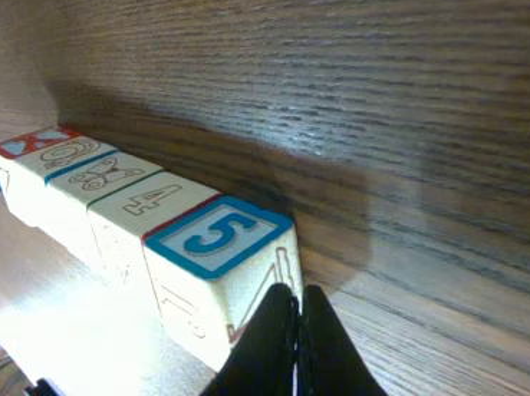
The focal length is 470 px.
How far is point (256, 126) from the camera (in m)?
0.122
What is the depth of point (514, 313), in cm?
9.0
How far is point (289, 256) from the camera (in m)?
0.122
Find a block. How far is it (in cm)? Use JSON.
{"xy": [221, 253], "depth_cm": 11.2}
